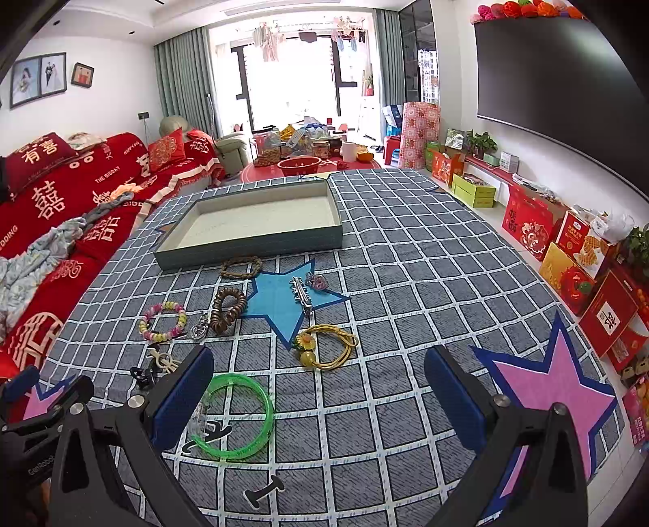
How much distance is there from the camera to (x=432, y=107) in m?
1.952

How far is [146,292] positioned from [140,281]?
45 millimetres

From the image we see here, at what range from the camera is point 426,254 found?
318 mm

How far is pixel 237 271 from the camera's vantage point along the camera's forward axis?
1.067ft

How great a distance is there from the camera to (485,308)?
23.4cm

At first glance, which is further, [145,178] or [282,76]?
[282,76]

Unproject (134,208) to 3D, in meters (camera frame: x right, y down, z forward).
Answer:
(-0.977, -0.368, 1.035)

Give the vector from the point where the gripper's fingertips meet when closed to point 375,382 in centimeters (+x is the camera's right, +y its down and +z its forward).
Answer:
(4.7, 5.1, 6.1)

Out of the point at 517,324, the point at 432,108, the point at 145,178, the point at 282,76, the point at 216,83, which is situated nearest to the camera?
the point at 517,324

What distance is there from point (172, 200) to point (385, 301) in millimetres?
666

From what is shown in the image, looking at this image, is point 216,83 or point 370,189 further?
point 216,83

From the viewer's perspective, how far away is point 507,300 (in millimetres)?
238

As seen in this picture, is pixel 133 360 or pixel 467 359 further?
pixel 133 360

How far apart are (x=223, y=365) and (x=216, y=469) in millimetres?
100

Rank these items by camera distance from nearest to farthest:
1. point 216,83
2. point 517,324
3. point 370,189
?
point 517,324 < point 370,189 < point 216,83

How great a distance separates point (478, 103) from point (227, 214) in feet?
8.145

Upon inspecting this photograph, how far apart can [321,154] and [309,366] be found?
4.119 feet

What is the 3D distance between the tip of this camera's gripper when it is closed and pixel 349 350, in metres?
0.094

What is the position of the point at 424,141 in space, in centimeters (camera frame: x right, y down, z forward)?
(114.7, -146.0, 223.0)

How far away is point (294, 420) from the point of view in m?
0.169

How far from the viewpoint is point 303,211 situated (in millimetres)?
444

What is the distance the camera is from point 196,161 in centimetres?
184.6

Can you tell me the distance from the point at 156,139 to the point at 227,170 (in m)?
1.253

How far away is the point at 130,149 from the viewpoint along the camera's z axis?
1569 millimetres

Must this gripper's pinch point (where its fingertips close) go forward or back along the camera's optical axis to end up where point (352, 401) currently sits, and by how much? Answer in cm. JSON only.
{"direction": "forward", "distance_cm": 4.8}

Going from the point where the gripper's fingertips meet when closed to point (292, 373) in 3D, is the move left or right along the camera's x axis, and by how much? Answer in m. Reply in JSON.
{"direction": "left", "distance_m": 0.023}

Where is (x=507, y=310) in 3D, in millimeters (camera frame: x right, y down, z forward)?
(219, 39, 226)
